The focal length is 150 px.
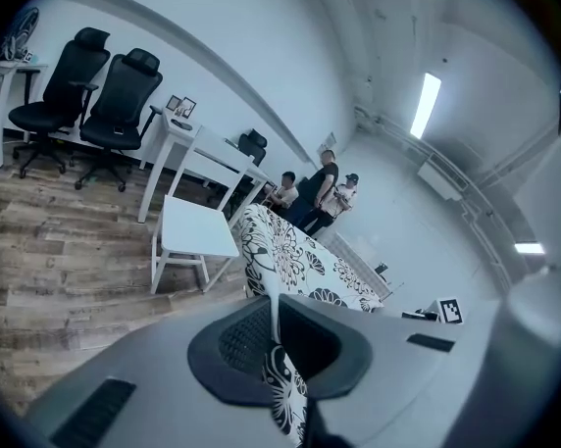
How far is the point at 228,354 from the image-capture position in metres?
0.06

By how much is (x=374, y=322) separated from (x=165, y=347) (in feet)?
0.33

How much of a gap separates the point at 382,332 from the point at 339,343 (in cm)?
2.3

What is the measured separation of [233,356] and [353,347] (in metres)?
0.06

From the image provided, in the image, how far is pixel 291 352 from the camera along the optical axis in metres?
0.09

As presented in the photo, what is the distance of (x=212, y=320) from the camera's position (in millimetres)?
66

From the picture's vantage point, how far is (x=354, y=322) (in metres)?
0.06

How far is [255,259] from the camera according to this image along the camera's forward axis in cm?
11.2

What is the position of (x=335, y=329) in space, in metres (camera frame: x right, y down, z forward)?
(0.027, 0.050, 0.059)

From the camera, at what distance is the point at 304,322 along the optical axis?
0.07m

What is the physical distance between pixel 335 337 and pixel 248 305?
0.180ft

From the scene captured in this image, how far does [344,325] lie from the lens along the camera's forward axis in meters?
0.06

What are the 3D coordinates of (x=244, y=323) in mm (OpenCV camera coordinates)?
(-20, 56, 72)

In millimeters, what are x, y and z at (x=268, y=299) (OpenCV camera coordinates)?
(-8, 53, 96)

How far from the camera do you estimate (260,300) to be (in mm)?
93

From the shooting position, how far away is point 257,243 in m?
0.12

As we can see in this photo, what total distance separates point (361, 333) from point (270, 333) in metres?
0.07

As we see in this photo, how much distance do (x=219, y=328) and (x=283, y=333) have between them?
5.6cm
